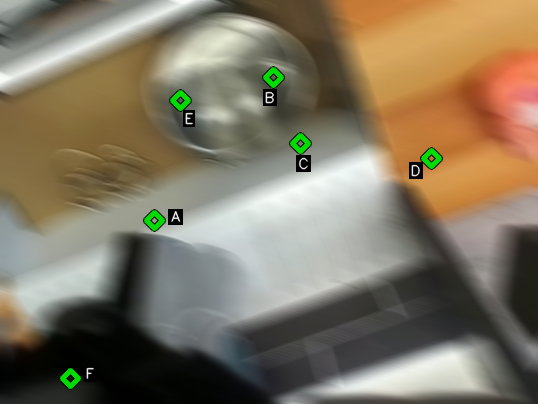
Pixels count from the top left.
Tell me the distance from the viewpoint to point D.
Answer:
approx. 50.2 cm
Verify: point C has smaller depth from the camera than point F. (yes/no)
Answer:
no
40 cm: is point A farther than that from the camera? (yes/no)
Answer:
yes
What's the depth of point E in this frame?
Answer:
approx. 52.0 cm
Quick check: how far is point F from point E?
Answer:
approx. 42.8 cm
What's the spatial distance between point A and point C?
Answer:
approx. 13.8 cm
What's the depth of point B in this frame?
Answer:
approx. 51.9 cm
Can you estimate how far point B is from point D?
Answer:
approx. 13.9 cm
